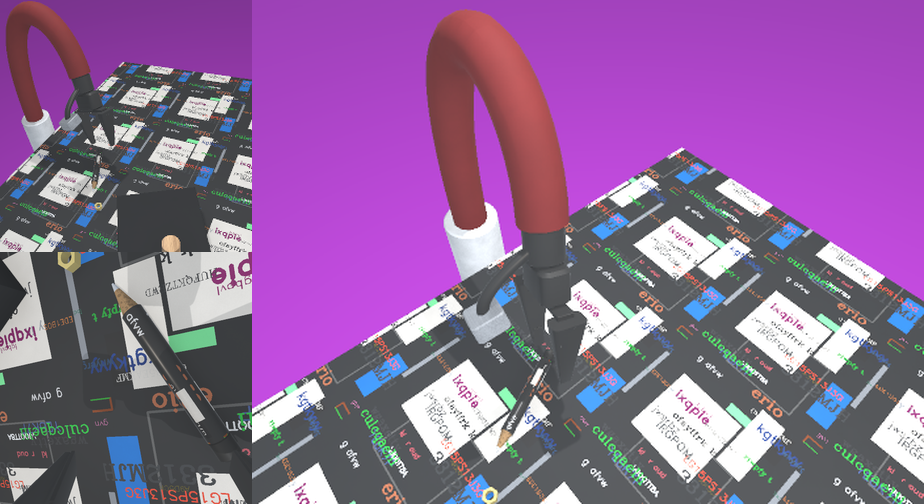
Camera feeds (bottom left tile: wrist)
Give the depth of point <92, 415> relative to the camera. About 184mm
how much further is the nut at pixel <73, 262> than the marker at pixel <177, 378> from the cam About 28mm
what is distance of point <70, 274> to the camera About 174mm
